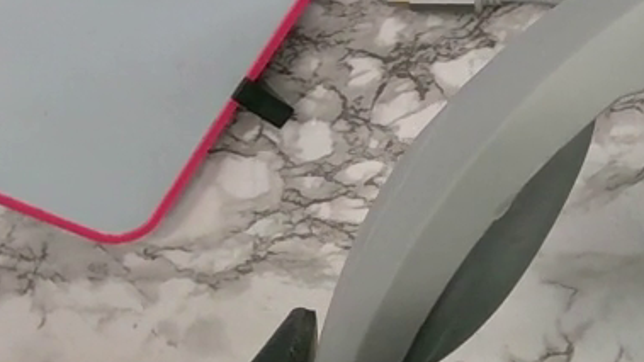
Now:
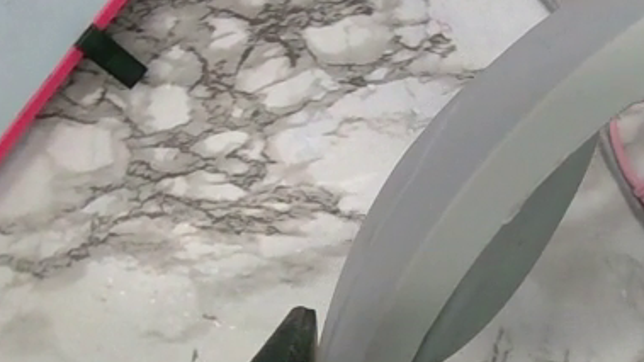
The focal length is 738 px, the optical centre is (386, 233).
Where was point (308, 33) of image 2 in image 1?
[435, 67]
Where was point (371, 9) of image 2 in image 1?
[494, 41]
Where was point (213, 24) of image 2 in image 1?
[351, 64]
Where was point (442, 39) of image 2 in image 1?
hidden
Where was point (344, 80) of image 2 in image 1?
hidden
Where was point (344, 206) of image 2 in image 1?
hidden
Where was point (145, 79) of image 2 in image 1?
[294, 116]
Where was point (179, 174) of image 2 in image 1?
[324, 200]
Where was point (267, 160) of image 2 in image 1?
hidden
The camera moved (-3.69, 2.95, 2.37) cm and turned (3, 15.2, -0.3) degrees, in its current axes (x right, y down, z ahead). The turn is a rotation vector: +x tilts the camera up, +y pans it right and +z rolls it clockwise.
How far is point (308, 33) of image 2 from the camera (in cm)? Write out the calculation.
In image 1: (435, 67)
Lens distortion: small
Without the rotation = (435, 67) rotated by (-3, -15.2, 0.3) degrees = (238, 105)
Shift in y = 105 - 33 = 72 px
Pixels from centre = 105 - 233 = -128 px
Depth = (focal length * move down - pixels from centre * move ahead) / shift = (738 * 2.95 - (-128) * 2.37) / 72 = (2177.1 - (-303.36)) / 72 = 2480.46 / 72 = 34.5 cm
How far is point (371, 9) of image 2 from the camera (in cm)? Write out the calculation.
In image 1: (494, 41)
Lens distortion: small
Without the rotation = (494, 41) rotated by (-3, -15.2, 0.3) degrees = (298, 83)
Shift in y = 83 - 9 = 74 px
Pixels from centre = 83 - 233 = -150 px
Depth = (focal length * move down - pixels from centre * move ahead) / shift = (738 * 2.95 - (-150) * 2.37) / 74 = (2177.1 - (-355.5)) / 74 = 2532.6 / 74 = 34.2 cm
